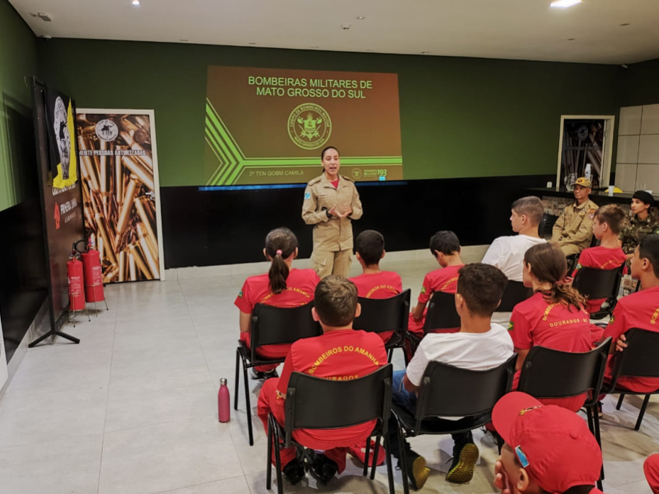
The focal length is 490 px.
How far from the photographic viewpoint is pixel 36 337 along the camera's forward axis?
14.3ft

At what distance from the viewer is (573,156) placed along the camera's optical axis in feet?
28.1

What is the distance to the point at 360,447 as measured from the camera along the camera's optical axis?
2.42 meters

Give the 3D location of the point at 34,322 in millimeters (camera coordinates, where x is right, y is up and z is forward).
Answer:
(-2656, -683, 4368)

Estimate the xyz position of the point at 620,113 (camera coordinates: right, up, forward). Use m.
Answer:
(5.04, 2.33, 8.63)

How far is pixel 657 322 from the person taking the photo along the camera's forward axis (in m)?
2.50

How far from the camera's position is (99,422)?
9.81ft

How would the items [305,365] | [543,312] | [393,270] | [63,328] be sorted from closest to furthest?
[305,365], [543,312], [63,328], [393,270]

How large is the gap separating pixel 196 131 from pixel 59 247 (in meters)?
2.54

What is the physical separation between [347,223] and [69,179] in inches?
113

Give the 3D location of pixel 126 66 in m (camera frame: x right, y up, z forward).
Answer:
(-2.54, 2.26, 6.09)

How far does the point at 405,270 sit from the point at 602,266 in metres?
3.39

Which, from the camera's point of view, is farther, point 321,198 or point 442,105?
point 442,105

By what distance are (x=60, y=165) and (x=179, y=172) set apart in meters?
2.04

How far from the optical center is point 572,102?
833 cm

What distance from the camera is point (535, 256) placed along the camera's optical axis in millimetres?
2439

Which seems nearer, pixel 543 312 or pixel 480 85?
pixel 543 312

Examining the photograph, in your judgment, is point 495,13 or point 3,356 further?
point 495,13

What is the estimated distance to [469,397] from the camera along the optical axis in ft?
6.76

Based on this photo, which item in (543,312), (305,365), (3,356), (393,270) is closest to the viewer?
(305,365)

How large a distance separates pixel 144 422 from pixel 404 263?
5.23 m

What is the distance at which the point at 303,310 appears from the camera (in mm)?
2693

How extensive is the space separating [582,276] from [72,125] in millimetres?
5112
